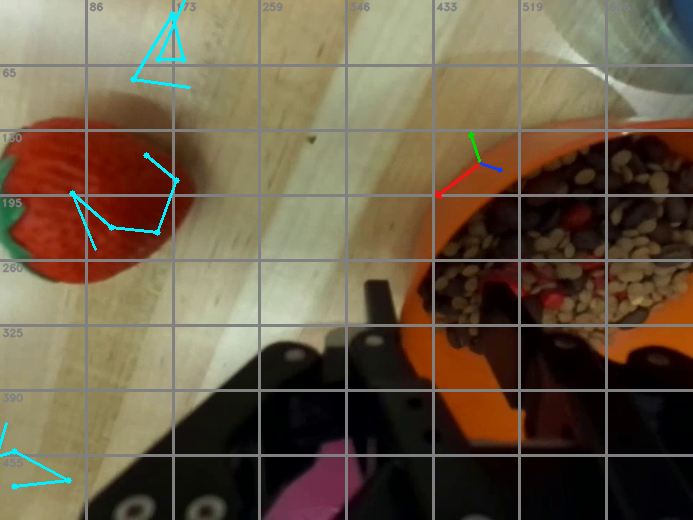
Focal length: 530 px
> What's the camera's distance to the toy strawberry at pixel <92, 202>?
Maybe 131 mm.
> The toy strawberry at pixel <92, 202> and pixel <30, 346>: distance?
Somewhere around 100 mm.
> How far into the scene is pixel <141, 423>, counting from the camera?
About 221 mm from the camera.
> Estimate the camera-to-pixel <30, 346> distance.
Close to 200 mm.
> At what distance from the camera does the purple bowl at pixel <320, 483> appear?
Depth: 185 mm.
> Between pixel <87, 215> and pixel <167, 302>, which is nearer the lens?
Pixel <87, 215> sits closer.
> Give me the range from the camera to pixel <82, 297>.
I'd estimate 190 mm.
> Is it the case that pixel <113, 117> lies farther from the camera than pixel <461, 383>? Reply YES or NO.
NO
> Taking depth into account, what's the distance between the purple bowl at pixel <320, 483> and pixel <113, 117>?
138 mm
